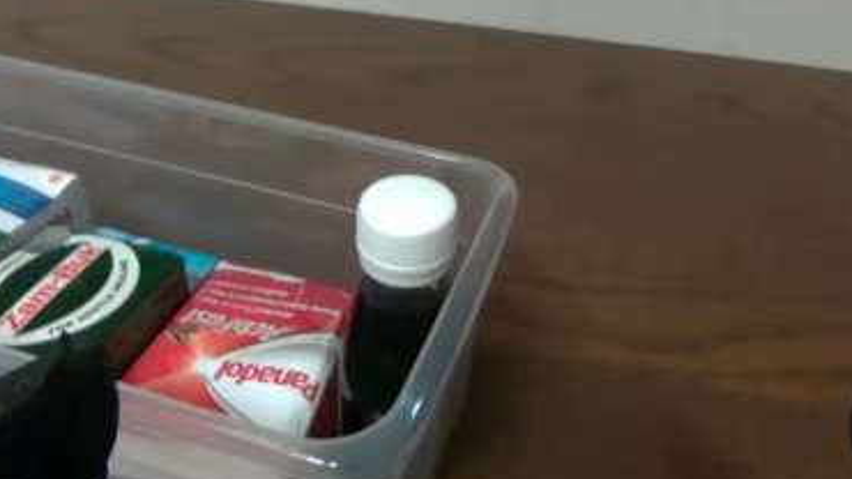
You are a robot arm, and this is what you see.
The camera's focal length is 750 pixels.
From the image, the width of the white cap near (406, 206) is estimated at 27 mm.
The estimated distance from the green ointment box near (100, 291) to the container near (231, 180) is 68 mm.
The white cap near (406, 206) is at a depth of 216 mm.
